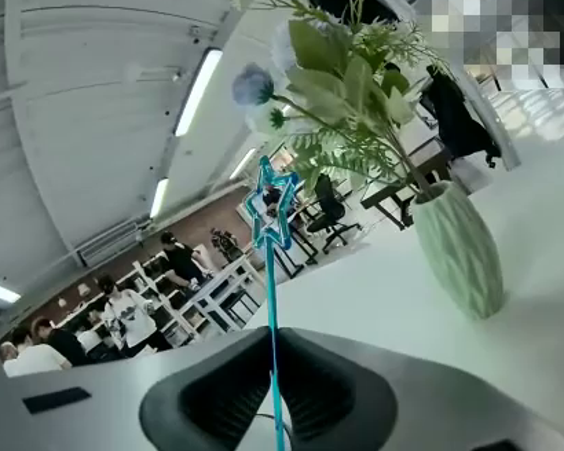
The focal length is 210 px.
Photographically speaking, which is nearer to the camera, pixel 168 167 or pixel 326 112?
pixel 326 112

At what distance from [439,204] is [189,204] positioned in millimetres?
5541

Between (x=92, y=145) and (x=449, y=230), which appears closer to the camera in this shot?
(x=449, y=230)

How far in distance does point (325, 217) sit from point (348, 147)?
3.083 metres

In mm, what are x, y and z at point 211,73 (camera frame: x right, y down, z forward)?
(-793, -1741, 1981)

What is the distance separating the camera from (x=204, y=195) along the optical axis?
518.4 cm

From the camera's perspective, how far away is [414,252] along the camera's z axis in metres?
0.328

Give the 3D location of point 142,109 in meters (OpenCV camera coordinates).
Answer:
(-1.777, -1.496, 2.136)

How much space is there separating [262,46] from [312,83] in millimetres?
3722

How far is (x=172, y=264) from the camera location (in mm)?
2917

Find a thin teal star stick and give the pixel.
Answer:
(275, 323)

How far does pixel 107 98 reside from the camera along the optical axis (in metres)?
1.604

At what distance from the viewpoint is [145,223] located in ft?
14.367

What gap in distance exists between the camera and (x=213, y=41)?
1941 millimetres

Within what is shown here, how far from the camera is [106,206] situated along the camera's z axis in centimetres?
317.4

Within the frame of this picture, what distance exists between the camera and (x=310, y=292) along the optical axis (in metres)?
0.496

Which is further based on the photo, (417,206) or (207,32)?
(207,32)

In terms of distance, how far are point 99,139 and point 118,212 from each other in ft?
7.405
